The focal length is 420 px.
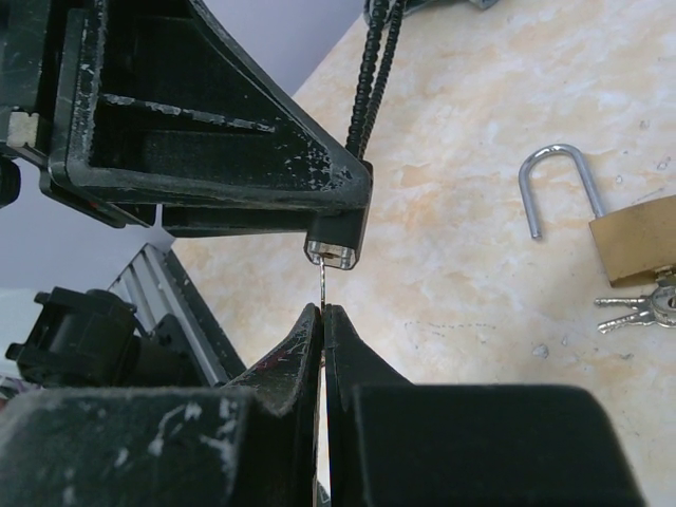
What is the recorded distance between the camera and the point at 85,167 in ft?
0.344

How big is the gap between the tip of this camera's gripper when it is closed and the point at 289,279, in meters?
0.276

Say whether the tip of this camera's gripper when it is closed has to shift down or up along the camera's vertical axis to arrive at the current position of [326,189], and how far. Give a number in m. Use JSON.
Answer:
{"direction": "up", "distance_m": 0.040}

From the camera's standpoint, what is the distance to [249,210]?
161mm

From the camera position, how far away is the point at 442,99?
0.424 m

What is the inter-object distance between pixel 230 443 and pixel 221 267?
0.497 m

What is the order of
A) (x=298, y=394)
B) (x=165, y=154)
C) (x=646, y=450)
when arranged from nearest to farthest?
1. (x=298, y=394)
2. (x=165, y=154)
3. (x=646, y=450)

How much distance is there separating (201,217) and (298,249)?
0.908 ft

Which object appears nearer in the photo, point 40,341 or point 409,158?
point 40,341

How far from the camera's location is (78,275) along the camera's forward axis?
2.110 feet

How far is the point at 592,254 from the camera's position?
261 mm

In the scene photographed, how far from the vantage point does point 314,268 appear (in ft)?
1.340

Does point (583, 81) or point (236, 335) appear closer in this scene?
point (583, 81)

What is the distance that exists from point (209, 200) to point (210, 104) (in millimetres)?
30

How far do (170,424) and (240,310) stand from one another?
1.392 ft

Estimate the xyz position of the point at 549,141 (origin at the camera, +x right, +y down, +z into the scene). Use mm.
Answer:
(166, -91, 321)

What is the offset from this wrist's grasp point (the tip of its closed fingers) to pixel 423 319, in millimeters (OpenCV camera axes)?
(67, 27, 160)

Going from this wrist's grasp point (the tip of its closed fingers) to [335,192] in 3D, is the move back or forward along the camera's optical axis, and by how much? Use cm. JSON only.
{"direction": "back", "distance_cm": 2.4}

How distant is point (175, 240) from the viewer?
689 mm

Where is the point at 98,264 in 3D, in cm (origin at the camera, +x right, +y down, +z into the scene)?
(-38.0, 1.2, 65.2)

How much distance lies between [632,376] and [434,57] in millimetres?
387

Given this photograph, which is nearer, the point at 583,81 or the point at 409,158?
the point at 583,81

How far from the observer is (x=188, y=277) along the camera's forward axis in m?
0.563

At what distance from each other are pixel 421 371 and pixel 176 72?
239mm

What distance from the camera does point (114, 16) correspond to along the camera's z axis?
114 millimetres

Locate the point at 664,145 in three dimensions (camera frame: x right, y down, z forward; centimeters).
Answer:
(21.4, -7.3, 26.8)

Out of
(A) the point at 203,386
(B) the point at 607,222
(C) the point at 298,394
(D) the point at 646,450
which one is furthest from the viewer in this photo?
(A) the point at 203,386
